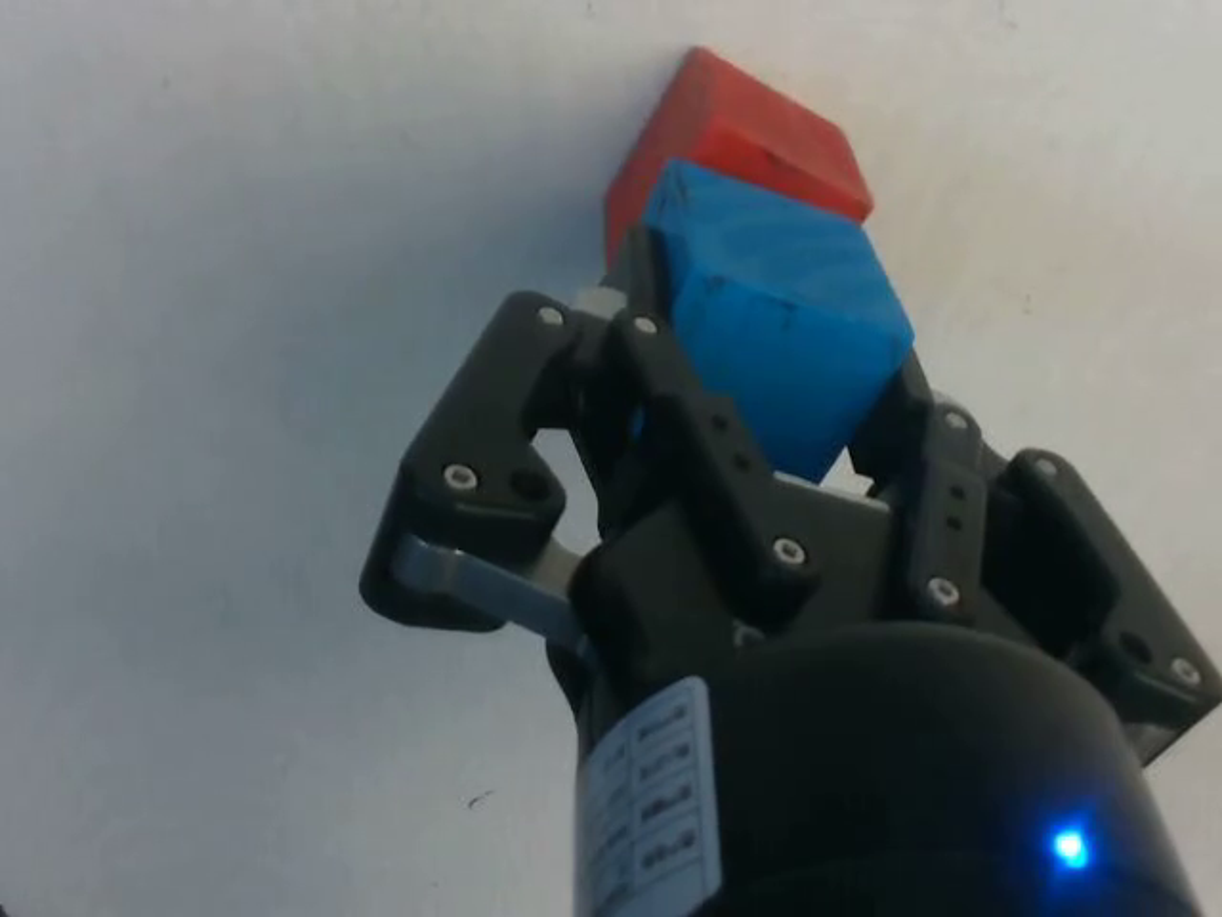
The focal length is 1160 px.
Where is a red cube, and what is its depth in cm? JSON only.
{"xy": [743, 157], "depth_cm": 27.7}
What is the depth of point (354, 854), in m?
0.532
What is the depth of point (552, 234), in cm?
34.3
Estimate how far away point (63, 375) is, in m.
0.366
